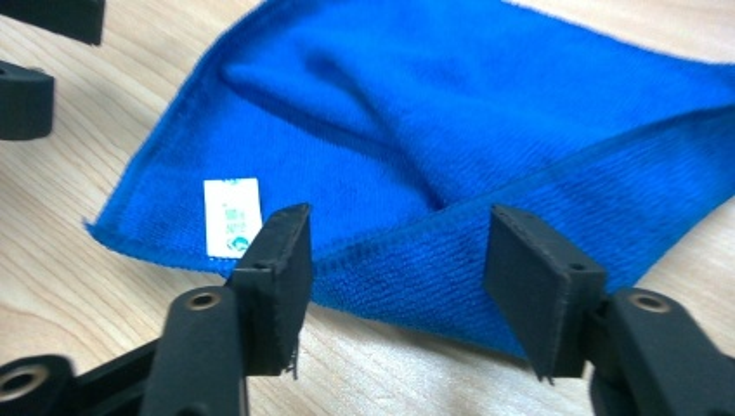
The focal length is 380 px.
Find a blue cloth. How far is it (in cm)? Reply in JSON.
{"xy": [406, 111], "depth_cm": 15.9}
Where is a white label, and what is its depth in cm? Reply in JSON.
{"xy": [233, 219], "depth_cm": 14.6}
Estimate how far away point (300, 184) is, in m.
0.163
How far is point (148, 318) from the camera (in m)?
0.137
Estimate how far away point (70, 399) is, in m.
0.054
